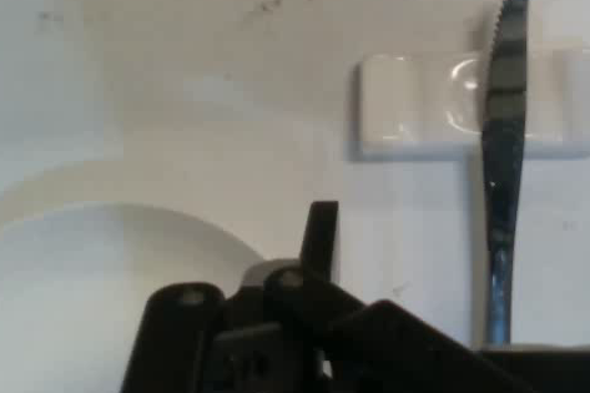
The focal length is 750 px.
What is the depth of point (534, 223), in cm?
29.8
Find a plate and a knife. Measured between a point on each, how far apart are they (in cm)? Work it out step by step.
Plate: at (77, 288), depth ~ 28.9 cm
Knife: at (505, 151), depth ~ 28.9 cm
Difference in the image plane ~ 17.1 cm
Depth difference = 28.9 - 28.9 = 0.0 cm
Total distance = sqrt(difference in the image plane**2 + depth difference**2) = sqrt(17.1**2 + 0.0**2) = 17.1 cm
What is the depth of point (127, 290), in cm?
28.9
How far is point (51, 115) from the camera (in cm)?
30.6
